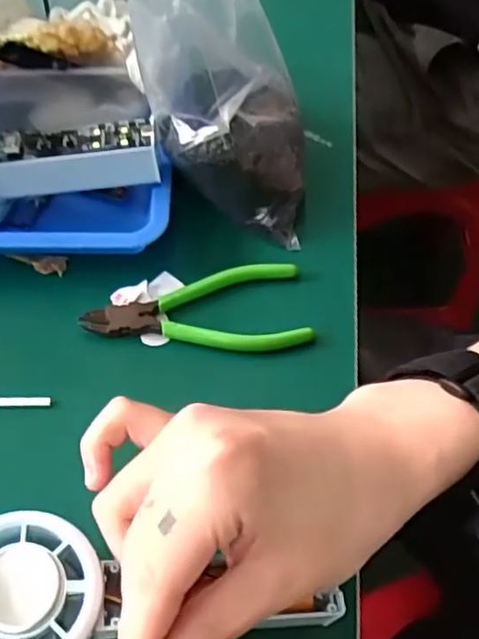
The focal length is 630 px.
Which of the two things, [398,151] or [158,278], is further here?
[398,151]

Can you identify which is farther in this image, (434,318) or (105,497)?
(434,318)

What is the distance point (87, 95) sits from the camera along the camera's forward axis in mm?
406

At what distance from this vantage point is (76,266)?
0.374 metres

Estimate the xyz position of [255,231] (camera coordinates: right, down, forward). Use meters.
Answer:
(0.009, -0.054, 0.394)

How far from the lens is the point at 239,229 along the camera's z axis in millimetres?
394

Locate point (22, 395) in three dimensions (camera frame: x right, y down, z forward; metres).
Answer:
(-0.114, 0.040, 0.322)

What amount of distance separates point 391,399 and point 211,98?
0.538ft

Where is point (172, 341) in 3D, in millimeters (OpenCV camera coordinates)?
(-37, 12, 348)

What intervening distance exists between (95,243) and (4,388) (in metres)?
0.095

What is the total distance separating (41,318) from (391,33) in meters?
0.581

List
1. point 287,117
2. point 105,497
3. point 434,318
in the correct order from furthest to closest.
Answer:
point 434,318 > point 287,117 > point 105,497

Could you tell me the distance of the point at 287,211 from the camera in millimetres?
390

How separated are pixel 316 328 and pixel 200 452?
0.168 metres

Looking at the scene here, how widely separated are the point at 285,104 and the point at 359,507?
272 millimetres

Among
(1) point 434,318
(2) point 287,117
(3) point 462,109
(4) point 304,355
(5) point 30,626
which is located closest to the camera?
(5) point 30,626

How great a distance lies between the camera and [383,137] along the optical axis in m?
0.728

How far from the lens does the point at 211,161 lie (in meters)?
0.357

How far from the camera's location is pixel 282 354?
35.0 centimetres

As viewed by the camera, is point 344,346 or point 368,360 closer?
point 344,346

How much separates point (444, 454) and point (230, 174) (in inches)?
7.85

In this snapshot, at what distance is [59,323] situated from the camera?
1.164ft

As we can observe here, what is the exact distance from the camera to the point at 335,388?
358 mm
